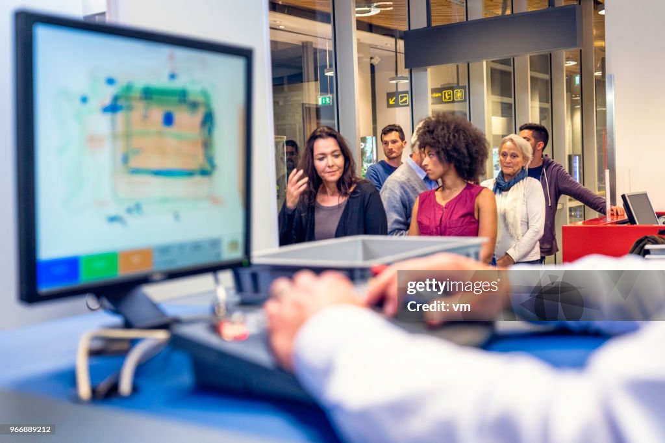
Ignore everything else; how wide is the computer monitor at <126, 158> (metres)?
0.367 metres
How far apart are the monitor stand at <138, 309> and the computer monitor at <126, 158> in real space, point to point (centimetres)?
20.8 centimetres
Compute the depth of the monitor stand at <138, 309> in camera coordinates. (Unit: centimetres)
133.5 centimetres
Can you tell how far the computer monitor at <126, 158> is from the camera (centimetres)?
126.1 centimetres
